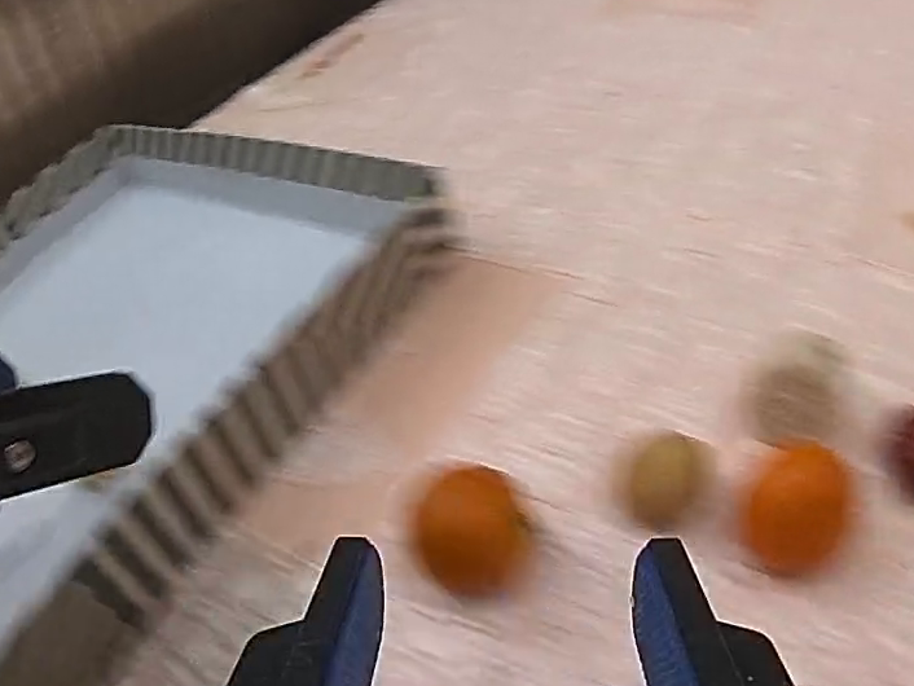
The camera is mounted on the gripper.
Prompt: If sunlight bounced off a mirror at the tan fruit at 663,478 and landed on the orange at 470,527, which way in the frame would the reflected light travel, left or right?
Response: left

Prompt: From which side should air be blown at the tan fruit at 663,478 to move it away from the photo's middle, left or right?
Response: left

